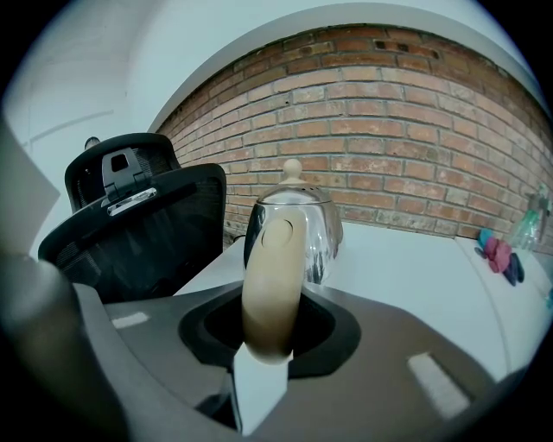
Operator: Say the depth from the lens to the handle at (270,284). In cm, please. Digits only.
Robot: 7.7
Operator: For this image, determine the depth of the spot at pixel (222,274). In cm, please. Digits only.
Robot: 30.7
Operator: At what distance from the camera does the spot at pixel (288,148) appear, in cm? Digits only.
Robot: 44.9
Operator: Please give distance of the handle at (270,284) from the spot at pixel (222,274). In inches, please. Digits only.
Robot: 11.3
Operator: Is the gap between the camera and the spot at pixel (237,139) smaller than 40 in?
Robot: Yep.
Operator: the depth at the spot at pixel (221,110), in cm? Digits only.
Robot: 50.1
